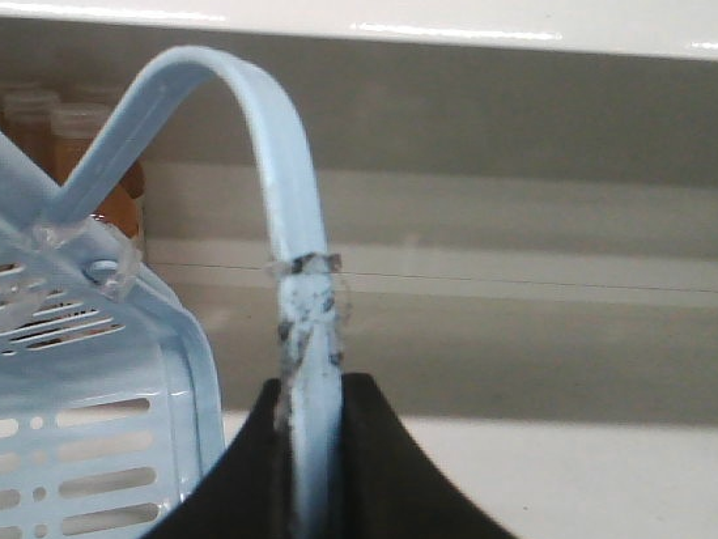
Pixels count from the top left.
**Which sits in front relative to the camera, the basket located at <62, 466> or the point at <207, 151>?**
The basket located at <62, 466>

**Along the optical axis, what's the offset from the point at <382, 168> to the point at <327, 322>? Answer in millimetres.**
Around -515 mm

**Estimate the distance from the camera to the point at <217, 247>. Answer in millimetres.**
Around 633 mm

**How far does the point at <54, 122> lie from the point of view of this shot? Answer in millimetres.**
Around 463 mm

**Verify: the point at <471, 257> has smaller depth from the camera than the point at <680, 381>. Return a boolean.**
False

